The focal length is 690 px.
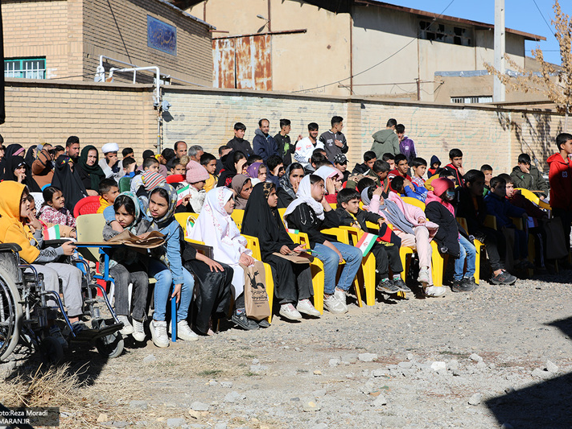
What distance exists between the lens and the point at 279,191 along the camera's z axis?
9062mm

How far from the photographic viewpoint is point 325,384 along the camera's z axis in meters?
5.07

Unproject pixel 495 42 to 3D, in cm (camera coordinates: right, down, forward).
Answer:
(729, -600, 2398)

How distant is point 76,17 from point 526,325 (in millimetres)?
14327

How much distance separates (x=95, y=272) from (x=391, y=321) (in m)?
3.27

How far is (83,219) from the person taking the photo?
23.4ft

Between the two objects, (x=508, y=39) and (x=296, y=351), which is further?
(x=508, y=39)

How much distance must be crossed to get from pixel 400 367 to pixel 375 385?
493mm

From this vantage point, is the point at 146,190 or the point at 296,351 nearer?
the point at 296,351

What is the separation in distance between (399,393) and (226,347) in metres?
2.03

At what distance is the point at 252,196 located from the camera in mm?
7919

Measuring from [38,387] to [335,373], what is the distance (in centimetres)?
220

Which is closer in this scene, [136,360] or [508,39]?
[136,360]

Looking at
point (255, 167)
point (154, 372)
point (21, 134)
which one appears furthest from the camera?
point (21, 134)

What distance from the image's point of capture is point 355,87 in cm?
2873

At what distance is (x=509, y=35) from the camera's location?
36.0 meters

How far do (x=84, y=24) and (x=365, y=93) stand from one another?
14448 mm

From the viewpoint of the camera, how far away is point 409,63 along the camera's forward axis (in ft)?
103

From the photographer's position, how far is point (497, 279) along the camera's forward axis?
32.2ft

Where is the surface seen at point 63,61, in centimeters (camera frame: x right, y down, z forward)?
(-567, -390, 1749)

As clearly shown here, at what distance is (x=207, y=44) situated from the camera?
24792 millimetres

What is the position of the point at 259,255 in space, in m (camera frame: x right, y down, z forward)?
(-0.30, 0.46, 7.73)

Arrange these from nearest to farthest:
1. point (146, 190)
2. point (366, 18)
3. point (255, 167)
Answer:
point (146, 190)
point (255, 167)
point (366, 18)
